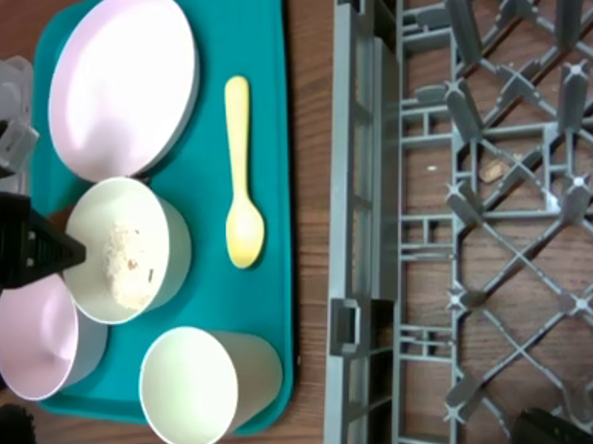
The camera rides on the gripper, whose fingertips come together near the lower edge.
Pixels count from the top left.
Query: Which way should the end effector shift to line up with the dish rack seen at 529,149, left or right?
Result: For the dish rack, it's right.
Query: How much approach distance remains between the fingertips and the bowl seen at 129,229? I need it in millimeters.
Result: 334 millimetres along the approach axis.
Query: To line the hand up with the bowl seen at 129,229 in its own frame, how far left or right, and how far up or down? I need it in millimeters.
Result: Move the gripper 126 millimetres to the left and 95 millimetres down.
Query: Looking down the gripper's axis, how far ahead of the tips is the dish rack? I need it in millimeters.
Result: Around 229 millimetres forward.
